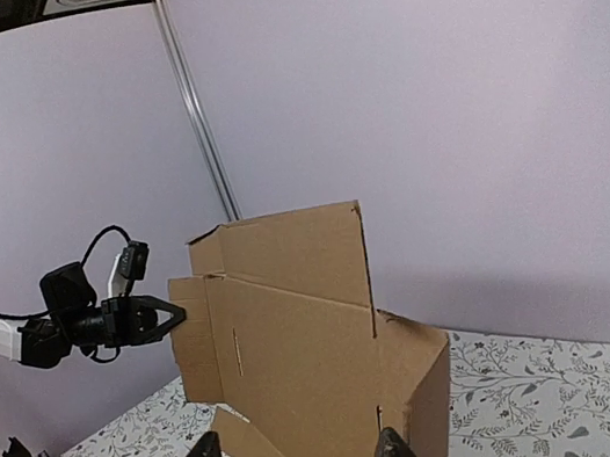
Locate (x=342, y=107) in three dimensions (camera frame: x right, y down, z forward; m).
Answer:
(0.070, -0.223, 0.705)

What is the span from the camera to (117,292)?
497 millimetres

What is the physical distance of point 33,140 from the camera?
0.715 metres

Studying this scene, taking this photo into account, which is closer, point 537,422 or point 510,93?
point 537,422

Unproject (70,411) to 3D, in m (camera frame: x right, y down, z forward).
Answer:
(-0.537, 0.415, 0.727)

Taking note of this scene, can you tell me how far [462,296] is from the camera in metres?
0.686

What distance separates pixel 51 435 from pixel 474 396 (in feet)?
2.906

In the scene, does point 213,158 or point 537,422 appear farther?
point 213,158

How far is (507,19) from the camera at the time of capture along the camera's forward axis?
447 mm

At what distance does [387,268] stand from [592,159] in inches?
17.74

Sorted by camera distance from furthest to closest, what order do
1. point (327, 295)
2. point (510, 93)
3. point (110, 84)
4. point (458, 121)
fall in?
point (110, 84)
point (458, 121)
point (510, 93)
point (327, 295)

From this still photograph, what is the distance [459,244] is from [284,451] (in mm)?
461

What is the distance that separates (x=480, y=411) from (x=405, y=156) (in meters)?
0.430

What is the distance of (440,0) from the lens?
1.634 feet

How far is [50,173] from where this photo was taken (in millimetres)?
745

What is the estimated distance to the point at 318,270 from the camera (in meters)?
0.247

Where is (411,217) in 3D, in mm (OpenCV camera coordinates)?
(192, -21, 701)

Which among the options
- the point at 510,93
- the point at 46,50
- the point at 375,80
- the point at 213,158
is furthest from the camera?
the point at 213,158

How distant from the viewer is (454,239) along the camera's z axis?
65.5 centimetres

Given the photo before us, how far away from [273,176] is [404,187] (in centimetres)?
34.2

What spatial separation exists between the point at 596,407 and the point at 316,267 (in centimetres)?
47.9

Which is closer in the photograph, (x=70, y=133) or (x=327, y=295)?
(x=327, y=295)

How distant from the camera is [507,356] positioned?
1.935ft
